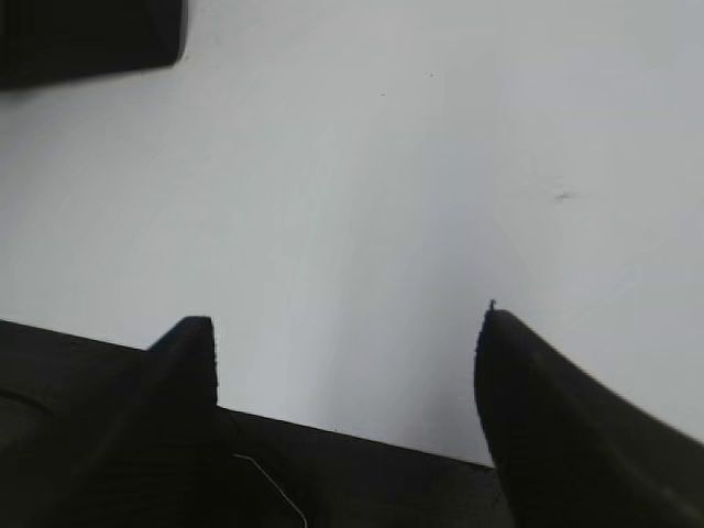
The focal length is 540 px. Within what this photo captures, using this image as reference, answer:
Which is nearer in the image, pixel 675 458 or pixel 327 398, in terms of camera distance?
pixel 675 458

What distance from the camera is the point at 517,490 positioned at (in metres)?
0.099

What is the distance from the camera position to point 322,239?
378mm

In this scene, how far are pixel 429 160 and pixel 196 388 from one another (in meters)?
0.315

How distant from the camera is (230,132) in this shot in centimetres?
40.0

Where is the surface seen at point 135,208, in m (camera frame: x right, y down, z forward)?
(-0.155, -0.025, 0.385)

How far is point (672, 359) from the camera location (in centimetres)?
35.6

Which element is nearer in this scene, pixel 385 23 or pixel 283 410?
pixel 283 410

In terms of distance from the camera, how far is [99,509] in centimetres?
6.6

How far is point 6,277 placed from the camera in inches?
14.62

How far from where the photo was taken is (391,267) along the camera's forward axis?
372mm

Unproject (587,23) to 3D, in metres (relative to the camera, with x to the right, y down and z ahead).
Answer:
(0.182, -0.172, 0.425)

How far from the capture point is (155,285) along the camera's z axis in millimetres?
370

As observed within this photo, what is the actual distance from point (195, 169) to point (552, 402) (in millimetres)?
351

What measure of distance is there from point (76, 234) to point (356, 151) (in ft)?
0.676

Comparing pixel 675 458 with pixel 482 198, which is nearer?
pixel 675 458

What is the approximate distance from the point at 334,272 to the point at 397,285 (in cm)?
4.4

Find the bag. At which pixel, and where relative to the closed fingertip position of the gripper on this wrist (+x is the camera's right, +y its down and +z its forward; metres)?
(88,39), offset (-0.182, -0.166, 0.253)
